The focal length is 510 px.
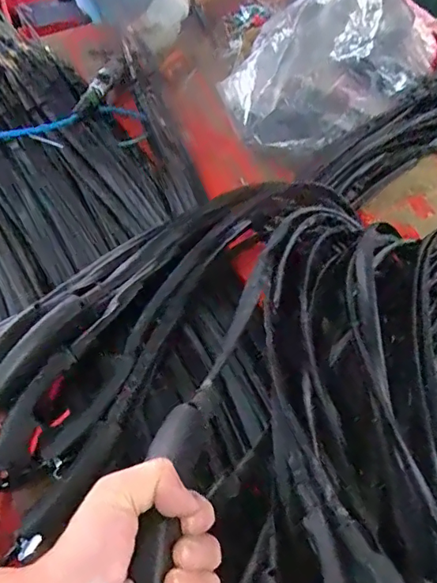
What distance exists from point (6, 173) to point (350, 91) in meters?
0.632

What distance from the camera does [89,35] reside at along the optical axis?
1172 millimetres

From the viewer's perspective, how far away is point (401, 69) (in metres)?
0.984

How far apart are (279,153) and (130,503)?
746 millimetres

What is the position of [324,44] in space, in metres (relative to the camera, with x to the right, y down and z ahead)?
(0.199, -0.463, 0.960)

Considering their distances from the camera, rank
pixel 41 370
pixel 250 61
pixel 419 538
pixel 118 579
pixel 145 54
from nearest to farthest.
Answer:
pixel 118 579 → pixel 419 538 → pixel 41 370 → pixel 250 61 → pixel 145 54

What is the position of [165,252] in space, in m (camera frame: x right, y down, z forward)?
(-0.076, -0.056, 0.731)

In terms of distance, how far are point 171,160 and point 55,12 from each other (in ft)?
5.041

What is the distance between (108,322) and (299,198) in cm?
34.1

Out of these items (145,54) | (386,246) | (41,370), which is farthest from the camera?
(145,54)

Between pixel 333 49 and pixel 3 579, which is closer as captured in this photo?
pixel 3 579

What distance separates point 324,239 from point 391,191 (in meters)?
0.250

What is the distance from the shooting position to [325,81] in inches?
36.94

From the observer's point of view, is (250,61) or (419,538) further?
(250,61)

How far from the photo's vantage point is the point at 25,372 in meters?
0.629

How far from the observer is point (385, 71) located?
969 mm

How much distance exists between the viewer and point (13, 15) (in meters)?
2.027

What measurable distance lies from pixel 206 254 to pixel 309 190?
19.6cm

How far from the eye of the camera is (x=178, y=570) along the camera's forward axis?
27.9cm

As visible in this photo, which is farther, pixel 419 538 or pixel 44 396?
pixel 44 396

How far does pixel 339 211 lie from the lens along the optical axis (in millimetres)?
790

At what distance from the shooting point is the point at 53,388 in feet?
2.172

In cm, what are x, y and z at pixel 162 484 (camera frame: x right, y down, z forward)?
(-3.3, 11.2, 29.5)
